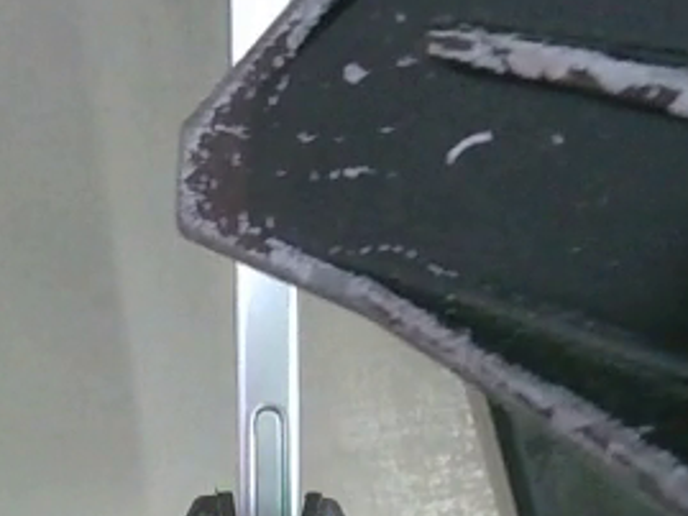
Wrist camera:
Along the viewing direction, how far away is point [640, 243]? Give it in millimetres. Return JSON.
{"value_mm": 73}
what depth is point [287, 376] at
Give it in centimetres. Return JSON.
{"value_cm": 11.5}
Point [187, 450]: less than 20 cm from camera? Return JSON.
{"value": false}
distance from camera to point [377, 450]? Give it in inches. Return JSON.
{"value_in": 9.8}
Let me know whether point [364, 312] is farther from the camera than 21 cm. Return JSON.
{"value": false}
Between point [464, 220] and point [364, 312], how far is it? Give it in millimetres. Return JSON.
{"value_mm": 13}
